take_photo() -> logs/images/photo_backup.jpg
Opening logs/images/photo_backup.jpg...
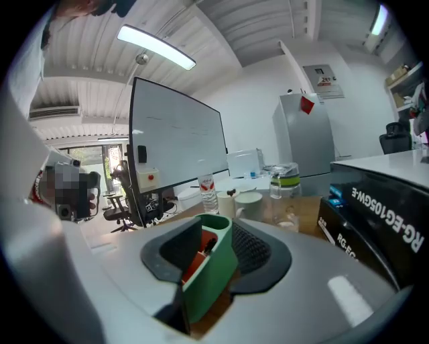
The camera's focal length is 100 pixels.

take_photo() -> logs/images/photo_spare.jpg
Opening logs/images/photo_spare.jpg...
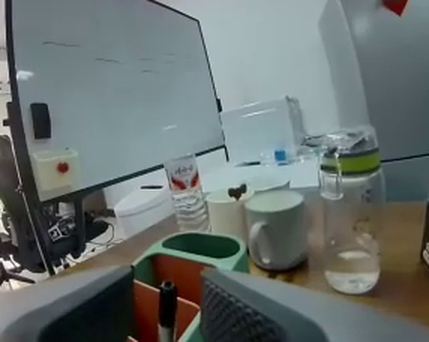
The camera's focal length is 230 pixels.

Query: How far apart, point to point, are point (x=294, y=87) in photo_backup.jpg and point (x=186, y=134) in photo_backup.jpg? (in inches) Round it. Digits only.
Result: 73
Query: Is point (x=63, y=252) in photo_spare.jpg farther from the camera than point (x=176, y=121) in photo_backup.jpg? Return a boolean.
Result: true
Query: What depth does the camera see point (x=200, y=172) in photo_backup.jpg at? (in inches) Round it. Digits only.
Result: 16
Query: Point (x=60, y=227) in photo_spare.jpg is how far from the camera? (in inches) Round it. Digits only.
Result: 45
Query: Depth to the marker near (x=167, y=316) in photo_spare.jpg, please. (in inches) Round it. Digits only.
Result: 4
